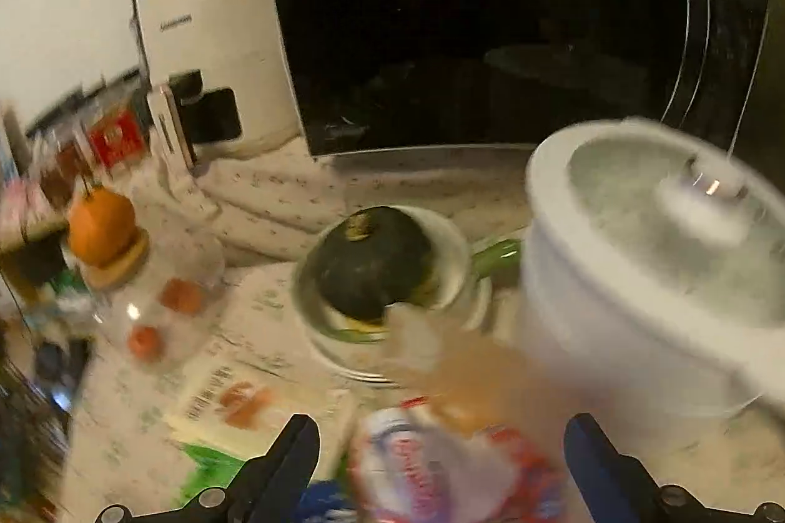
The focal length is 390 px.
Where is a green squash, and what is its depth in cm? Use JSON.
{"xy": [375, 260], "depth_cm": 26.8}
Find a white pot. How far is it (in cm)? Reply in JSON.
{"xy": [677, 299], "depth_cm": 14.7}
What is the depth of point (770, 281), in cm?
16.3
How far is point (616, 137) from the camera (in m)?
0.238
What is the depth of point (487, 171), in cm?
37.8
